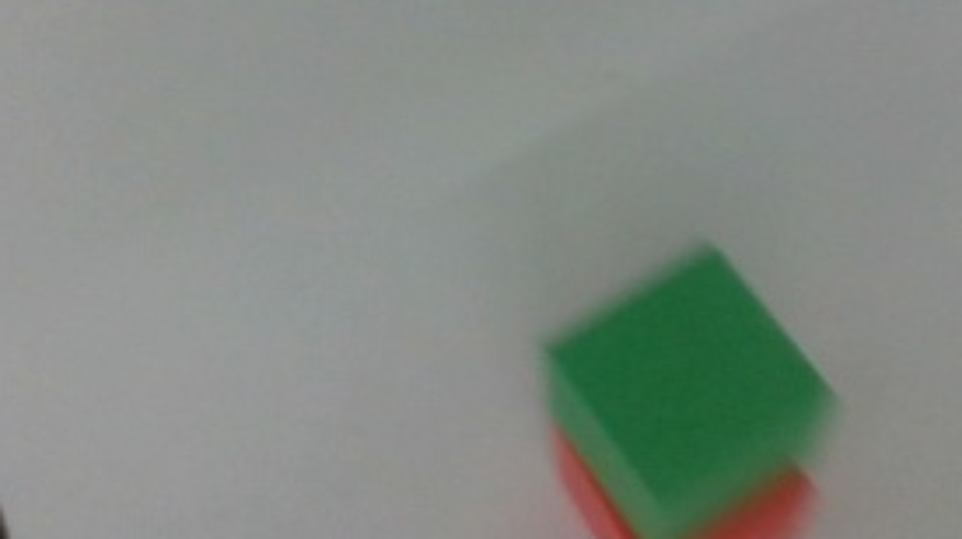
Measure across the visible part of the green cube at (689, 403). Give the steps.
Physical size ≈ 5.5 cm
Edges: (615, 304), (754, 489)
Size in pixels = √((754 − 615)² + (489 − 304)²) = 231 px
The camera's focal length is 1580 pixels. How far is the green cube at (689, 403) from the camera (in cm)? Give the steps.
Depth = focal length × physical size ÷ size in pixels = 1580 × 5.5 ÷ 231 = 37.6 cm
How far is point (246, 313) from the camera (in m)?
0.509
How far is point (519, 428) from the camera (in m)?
0.483
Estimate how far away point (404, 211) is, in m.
0.523
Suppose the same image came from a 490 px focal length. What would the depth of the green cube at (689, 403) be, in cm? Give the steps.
Depth = focal length × physical size ÷ size in pixels = 490 × 5.5 ÷ 231 = 11.7 cm
